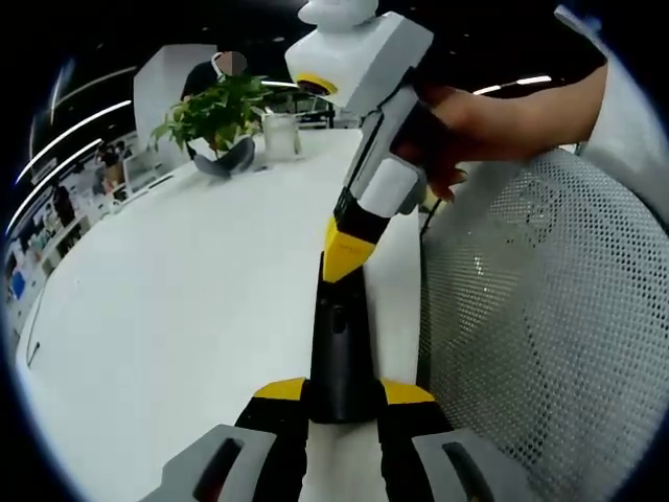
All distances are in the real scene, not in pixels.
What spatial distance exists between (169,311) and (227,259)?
0.285ft

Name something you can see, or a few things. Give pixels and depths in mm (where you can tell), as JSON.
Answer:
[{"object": "black remote", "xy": [340, 345], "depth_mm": 132}, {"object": "plant pot", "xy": [225, 159], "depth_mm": 484}, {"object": "mesh chair", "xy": [544, 314]}, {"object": "glass", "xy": [279, 134]}]

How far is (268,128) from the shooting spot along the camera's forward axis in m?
0.461

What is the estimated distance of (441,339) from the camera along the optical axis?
0.499 feet

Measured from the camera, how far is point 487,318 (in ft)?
0.404

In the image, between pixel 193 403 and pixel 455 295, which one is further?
pixel 455 295

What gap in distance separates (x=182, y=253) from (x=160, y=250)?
0.196 ft

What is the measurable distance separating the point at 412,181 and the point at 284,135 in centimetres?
52.5

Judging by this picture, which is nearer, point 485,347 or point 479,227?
point 485,347

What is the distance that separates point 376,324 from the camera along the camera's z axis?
162mm

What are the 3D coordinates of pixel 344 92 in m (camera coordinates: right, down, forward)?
(-0.001, -0.107, 0.103)

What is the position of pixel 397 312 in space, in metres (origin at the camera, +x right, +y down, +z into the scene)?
(0.041, 0.034, 0.170)

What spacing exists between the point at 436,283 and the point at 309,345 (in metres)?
0.122

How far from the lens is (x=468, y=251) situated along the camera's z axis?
16.3 centimetres

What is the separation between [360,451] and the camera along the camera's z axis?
0.303 ft

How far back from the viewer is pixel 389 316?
16.8 centimetres

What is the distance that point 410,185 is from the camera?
0.104 meters

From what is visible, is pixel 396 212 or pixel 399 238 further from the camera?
pixel 399 238
